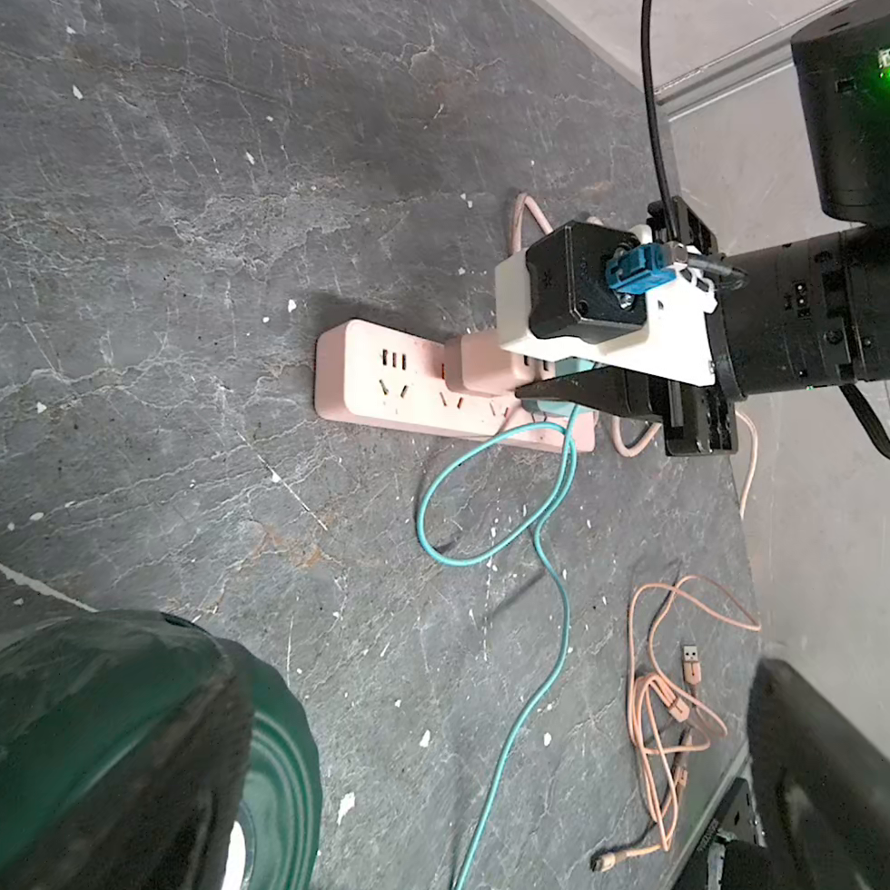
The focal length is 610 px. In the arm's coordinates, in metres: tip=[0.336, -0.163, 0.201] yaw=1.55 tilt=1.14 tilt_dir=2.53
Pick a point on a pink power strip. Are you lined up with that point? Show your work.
Pink power strip: pixel (382, 368)
Spot straight below the gripper: (70, 664)
Gap right in the image ≈ 0.097 m
Gap up in the image ≈ 0.121 m
Image right, in the arm's axes = (cos(yaw), sin(yaw)) = (cos(1.55), sin(1.55)) = (0.021, 1.000)
Image up, in the arm's axes = (-sin(yaw), cos(yaw)) = (-1.000, 0.021)
Move = gap right · image right + gap up · image up = 0.097 · (0.021, 1.000) + 0.121 · (-1.000, 0.021) = (-0.119, 0.100) m
Target = tip + move = (0.336, -0.163) + (-0.119, 0.100) = (0.217, -0.063) m
Length of the move = √((-0.119)² + 0.100²) = 0.155 m
Lined up (within 0.02 m)? 0.155 ≥ 0.02, so no
